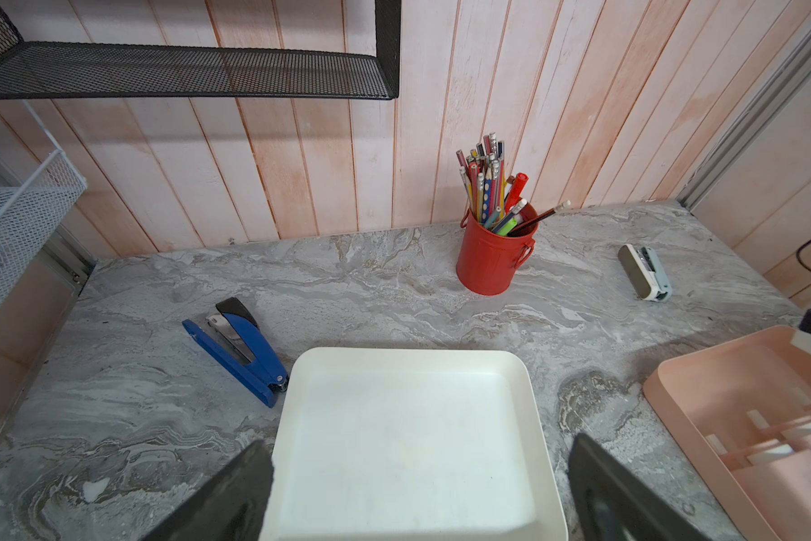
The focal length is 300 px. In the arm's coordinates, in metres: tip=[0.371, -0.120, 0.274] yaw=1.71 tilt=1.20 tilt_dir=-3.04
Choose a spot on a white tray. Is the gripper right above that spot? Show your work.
White tray: pixel (410, 453)
Spot straight below the gripper: (399, 526)
Gap right in the picture: about 0.010 m
Gap up in the picture: about 0.057 m
Picture right, in the arm's axes = (cos(yaw), sin(yaw)) = (cos(1.71), sin(1.71)) = (-0.139, 0.990)
Picture up, in the arm's axes = (-sin(yaw), cos(yaw)) = (-0.990, -0.139)
Move = gap right * picture right + gap up * picture up = 0.010 * (-0.139, 0.990) + 0.057 * (-0.990, -0.139) = (-0.058, 0.002) m
Target = tip + move = (0.371, -0.120) + (-0.058, 0.002) = (0.313, -0.118) m
Distance to move = sqrt((-0.058)^2 + 0.002^2) = 0.058 m
Lined up (within 0.02 m)? 0.058 >= 0.02, so no
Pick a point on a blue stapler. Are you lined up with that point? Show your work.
Blue stapler: pixel (260, 372)
Spot straight below the gripper: (399, 526)
Gap right in the picture: about -0.160 m
Gap up in the picture: about 0.126 m
Picture right, in the arm's axes = (cos(yaw), sin(yaw)) = (cos(1.71), sin(1.71)) = (-0.139, 0.990)
Picture up, in the arm's axes = (-sin(yaw), cos(yaw)) = (-0.990, -0.139)
Move = gap right * picture right + gap up * picture up = -0.160 * (-0.139, 0.990) + 0.126 * (-0.990, -0.139) = (-0.103, -0.176) m
Target = tip + move = (0.371, -0.120) + (-0.103, -0.176) = (0.268, -0.296) m
Distance to move = sqrt((-0.103)^2 + (-0.176)^2) = 0.204 m
Lined up (within 0.02 m)? 0.204 >= 0.02, so no
